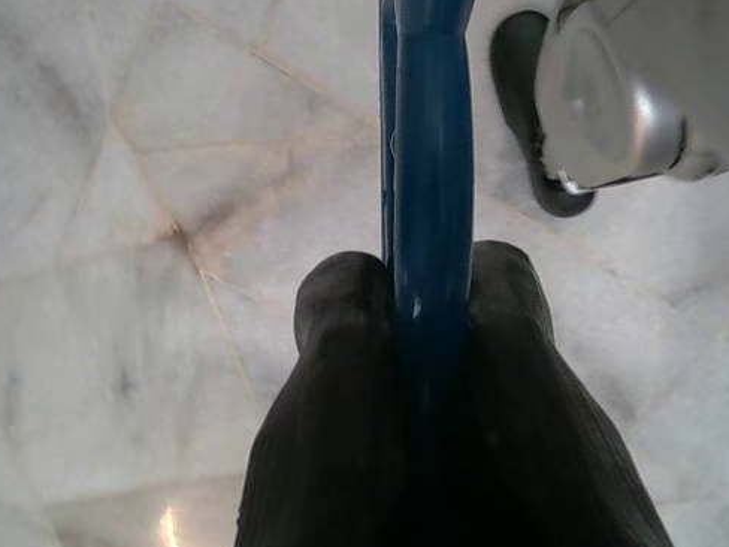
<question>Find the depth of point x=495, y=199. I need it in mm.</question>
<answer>594 millimetres</answer>
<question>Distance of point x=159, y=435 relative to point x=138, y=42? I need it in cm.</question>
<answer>46.5 centimetres</answer>
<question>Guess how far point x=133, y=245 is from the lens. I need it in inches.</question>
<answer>26.7 inches</answer>
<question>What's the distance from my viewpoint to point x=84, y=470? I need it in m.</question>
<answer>0.805 metres</answer>
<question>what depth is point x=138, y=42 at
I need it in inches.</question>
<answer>23.6 inches</answer>
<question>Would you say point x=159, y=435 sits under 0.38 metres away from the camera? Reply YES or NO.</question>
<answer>NO</answer>
